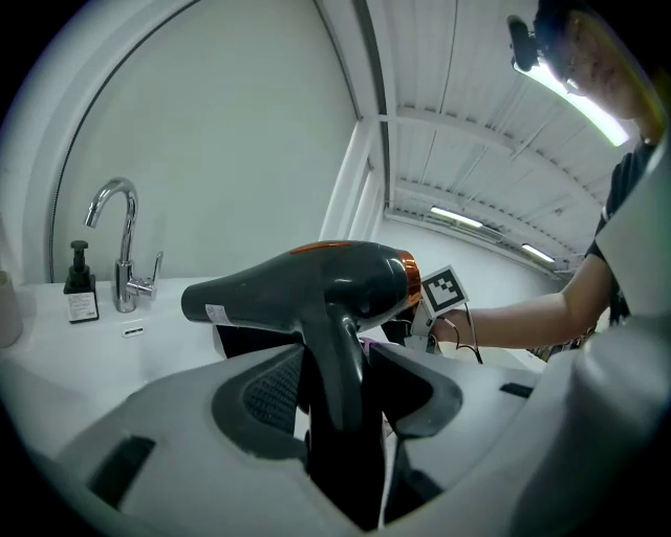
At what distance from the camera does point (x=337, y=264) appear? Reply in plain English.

Point (x=337, y=264) has a depth from the camera of 0.11 m.

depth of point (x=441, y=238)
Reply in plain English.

In camera coordinates, point (x=441, y=238) has a depth of 3.91 m.

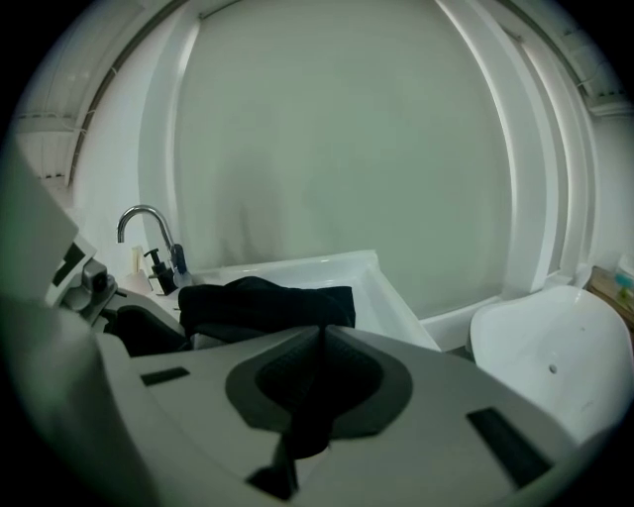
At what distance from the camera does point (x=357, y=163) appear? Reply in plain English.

Point (x=357, y=163) has a depth from the camera of 0.41 m.

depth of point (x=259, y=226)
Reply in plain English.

In camera coordinates, point (x=259, y=226) has a depth of 0.48 m.

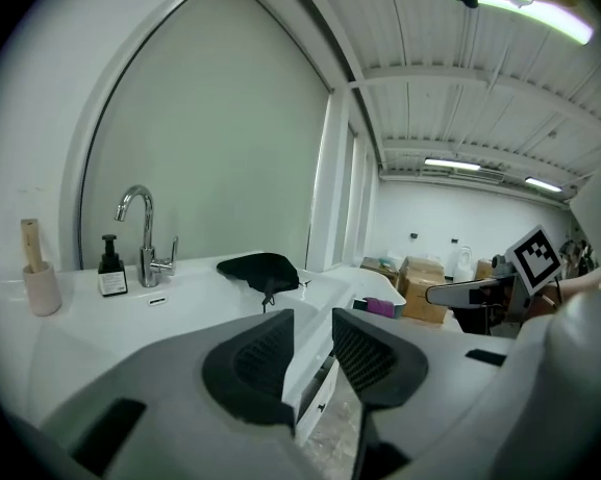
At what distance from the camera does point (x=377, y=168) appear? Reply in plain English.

Point (x=377, y=168) has a depth from the camera of 3.47 m.

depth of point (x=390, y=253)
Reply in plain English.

In camera coordinates, point (x=390, y=253) has a depth of 3.79 m.

